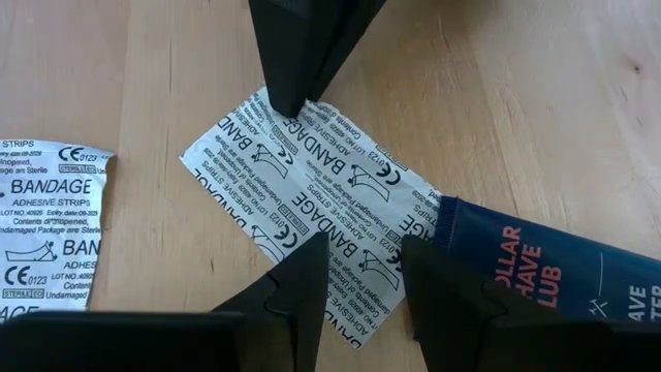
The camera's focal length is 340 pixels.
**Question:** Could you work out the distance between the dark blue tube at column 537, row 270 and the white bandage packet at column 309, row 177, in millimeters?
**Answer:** 74 millimeters

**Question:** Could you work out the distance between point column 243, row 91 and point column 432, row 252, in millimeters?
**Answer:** 87 millimeters

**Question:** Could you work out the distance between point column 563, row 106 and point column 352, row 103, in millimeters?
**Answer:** 80 millimeters

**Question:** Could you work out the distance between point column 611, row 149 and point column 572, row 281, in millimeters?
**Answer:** 61 millimeters

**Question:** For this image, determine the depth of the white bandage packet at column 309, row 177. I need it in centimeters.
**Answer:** 11.5 centimeters

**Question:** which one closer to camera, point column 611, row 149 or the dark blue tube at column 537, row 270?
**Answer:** the dark blue tube at column 537, row 270

